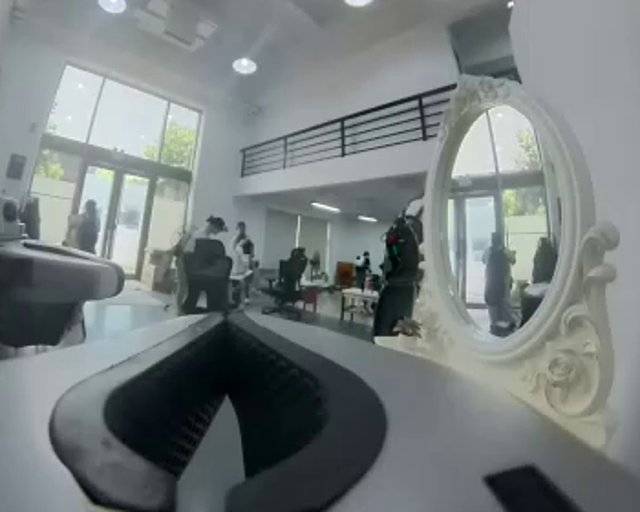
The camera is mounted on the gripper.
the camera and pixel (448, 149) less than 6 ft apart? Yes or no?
yes
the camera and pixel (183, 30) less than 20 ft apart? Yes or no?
yes
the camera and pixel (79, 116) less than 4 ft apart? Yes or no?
no
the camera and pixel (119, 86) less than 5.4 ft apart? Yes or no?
no
